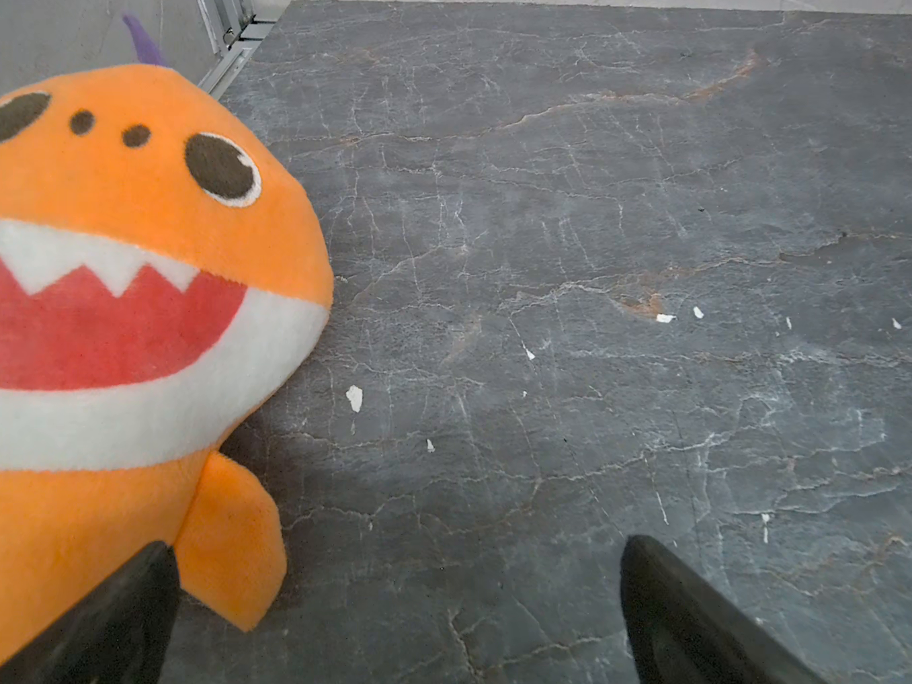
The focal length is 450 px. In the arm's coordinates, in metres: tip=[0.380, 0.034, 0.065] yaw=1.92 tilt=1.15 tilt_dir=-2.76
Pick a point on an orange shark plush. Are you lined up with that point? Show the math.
Orange shark plush: pixel (106, 276)
Spot straight below the gripper: (408, 615)
Error right in the picture ≈ -0.064 m
Error up in the picture ≈ 0.054 m
Picture right, in the arm's axes = (cos(yaw), sin(yaw)) = (cos(1.92), sin(1.92)) = (-0.342, 0.940)
Picture up, in the arm's axes = (-sin(yaw), cos(yaw)) = (-0.940, -0.342)
Move = error right * picture right + error up * picture up = -0.064 * (-0.342, 0.940) + 0.054 * (-0.940, -0.342) = (-0.029, -0.079) m
Target = tip + move = (0.380, 0.034) + (-0.029, -0.079) = (0.351, -0.045) m
Length of the move = sqrt((-0.029)^2 + (-0.079)^2) = 0.084 m
Lined up (within 0.02 m)? 0.084 >= 0.02, so no
